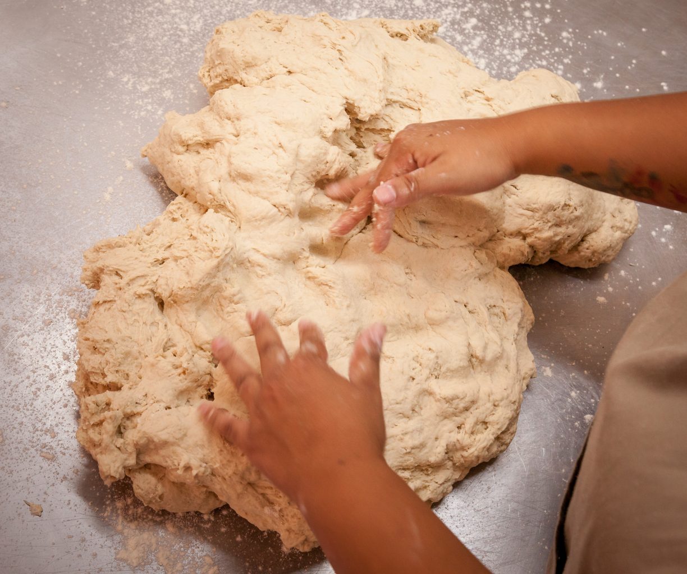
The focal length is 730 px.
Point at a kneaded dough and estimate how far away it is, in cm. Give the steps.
Position in the image: (317, 275)
Opposite edges: (91, 452), (552, 73)
Apparent size = sqrt((552 - 91)^2 + (452 - 73)^2) = 597 px
True size ≈ 46.0 cm
Depth = focal length * true size / apparent size = 730 * 46.0 / 597 = 56.2 cm
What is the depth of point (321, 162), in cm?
55.6
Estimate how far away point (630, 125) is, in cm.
49.9
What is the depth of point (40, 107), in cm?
71.1
